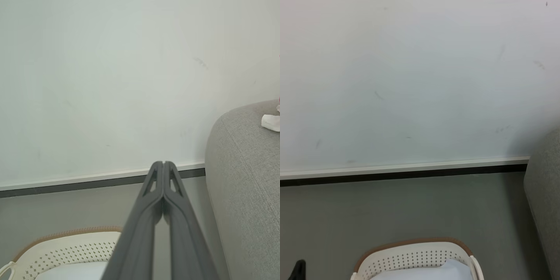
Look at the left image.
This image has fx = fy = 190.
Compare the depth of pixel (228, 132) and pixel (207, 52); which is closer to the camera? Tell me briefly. In the depth comparison of pixel (228, 132) and pixel (207, 52), the closer one is pixel (228, 132).
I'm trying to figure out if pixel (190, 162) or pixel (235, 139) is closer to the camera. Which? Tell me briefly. Looking at pixel (190, 162) and pixel (235, 139), the camera sits closer to pixel (235, 139).
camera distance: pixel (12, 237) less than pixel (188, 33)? No
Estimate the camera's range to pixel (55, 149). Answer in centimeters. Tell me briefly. Relative to the camera, pixel (55, 149) sits at a depth of 76.4 centimetres.
